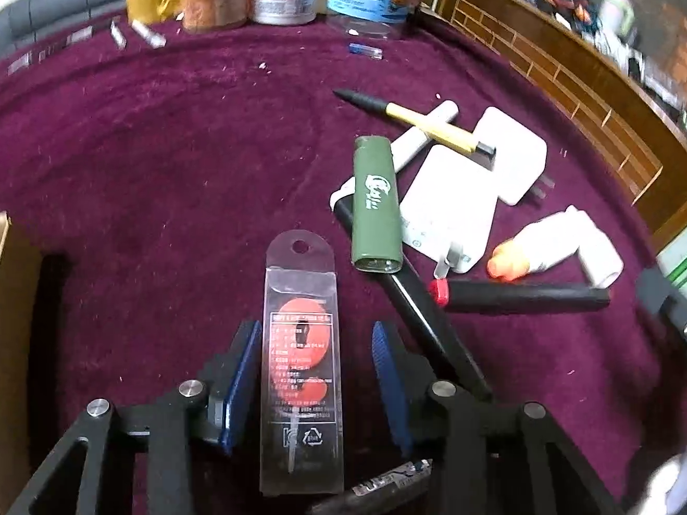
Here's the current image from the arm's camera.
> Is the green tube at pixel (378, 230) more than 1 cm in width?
yes
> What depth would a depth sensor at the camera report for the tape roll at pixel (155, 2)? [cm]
29.4 cm
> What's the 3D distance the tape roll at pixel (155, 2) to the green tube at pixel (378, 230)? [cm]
43.3 cm
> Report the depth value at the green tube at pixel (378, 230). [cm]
12.8 cm
